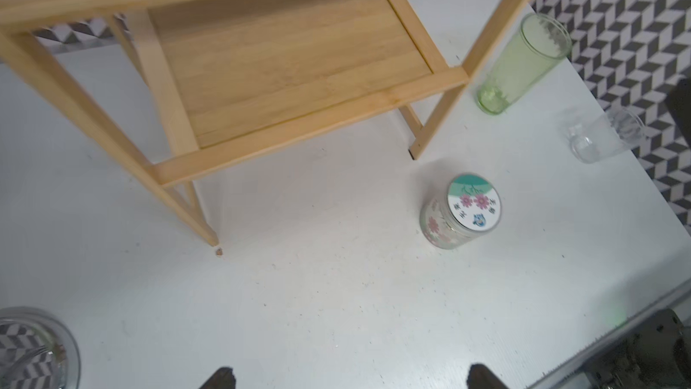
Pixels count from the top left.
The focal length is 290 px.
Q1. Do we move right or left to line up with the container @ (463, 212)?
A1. right

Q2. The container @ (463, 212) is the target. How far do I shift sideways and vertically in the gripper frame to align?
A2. right: 159 mm; down: 82 mm

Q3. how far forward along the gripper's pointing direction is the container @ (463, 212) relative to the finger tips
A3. 265 mm

